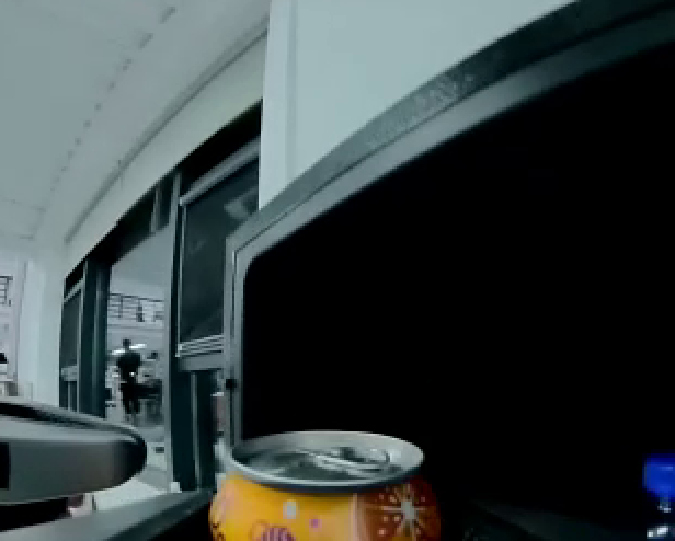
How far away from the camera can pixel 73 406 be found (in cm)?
246.2

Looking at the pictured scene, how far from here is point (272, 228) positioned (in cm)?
18.9

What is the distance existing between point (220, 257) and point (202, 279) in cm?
14.4

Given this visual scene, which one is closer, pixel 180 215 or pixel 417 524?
pixel 417 524

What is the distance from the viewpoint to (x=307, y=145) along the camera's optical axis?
2.692 ft

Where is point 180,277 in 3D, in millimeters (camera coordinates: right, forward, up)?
(-756, 1529, -14)

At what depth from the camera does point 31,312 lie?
297.2 cm

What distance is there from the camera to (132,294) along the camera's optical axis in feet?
7.439

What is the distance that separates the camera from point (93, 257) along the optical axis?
8.497 feet

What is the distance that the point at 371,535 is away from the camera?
0.174ft

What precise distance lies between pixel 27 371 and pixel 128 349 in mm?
2017

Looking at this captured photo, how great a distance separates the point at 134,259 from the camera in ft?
7.600

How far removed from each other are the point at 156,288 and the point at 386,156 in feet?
7.337

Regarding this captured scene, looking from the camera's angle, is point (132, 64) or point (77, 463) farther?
point (132, 64)

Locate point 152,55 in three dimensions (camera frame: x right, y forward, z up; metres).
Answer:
(-1.064, 1.709, 1.307)

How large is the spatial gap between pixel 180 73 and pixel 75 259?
2.185 metres

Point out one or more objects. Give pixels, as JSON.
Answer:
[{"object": "dark open fridge", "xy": [660, 334]}, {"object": "blue cap", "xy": [673, 487]}]

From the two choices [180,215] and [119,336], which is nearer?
[180,215]
